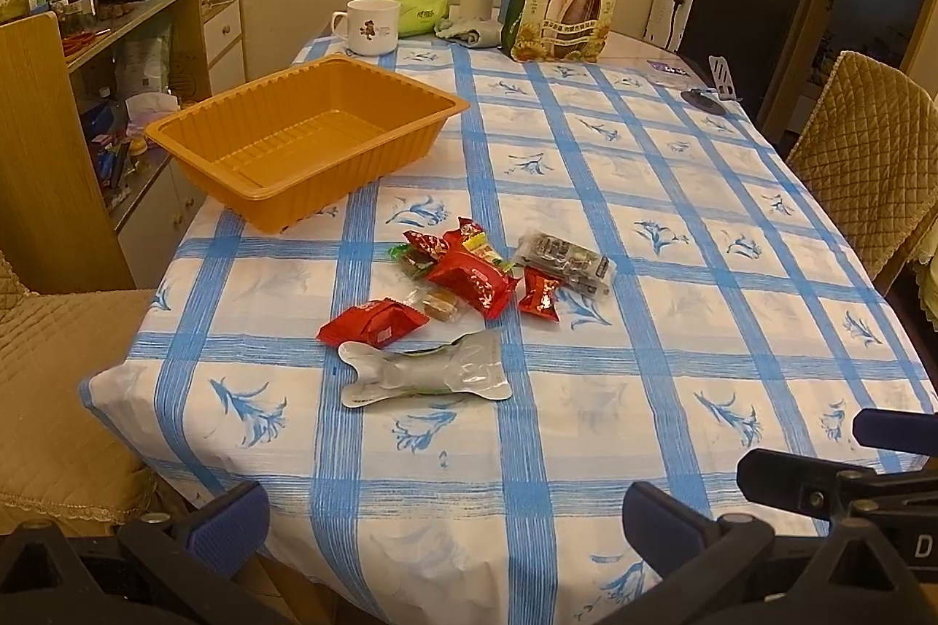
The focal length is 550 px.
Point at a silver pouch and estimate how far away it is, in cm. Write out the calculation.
Position in the image: (426, 370)
Edges: (357, 376), (502, 364)
Size in pixels = sqrt((502 - 357)**2 + (376 - 364)**2) = 145 px
True size ~ 10.2 cm
Depth = focal length * true size / size in pixels = 550 * 10.2 / 145 = 38.7 cm
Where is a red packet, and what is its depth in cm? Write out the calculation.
Position in the image: (371, 323)
Edges: (319, 340), (421, 311)
Size in pixels = sqrt((421 - 319)**2 + (340 - 311)**2) = 106 px
True size ~ 7.8 cm
Depth = focal length * true size / size in pixels = 550 * 7.8 / 106 = 40.5 cm
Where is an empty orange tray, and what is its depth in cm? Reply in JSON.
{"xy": [308, 137], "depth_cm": 57.7}
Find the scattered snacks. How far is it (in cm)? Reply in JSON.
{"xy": [483, 268], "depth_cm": 41.2}
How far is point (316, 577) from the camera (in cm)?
33.4
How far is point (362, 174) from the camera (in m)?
0.500
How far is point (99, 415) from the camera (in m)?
0.389
